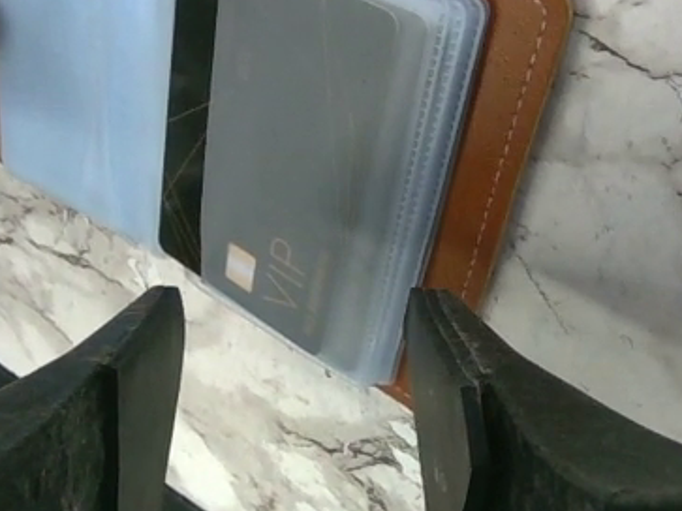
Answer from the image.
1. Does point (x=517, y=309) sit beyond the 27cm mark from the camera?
No.
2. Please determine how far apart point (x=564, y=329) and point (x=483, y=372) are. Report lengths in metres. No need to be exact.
0.07m
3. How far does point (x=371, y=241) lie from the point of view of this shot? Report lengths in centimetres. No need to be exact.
Around 17cm.
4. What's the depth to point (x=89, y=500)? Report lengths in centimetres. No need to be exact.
Point (x=89, y=500) sits about 9cm away.
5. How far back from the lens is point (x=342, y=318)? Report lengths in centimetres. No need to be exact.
Point (x=342, y=318) sits about 18cm away.
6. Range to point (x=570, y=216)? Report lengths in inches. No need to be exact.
6in.
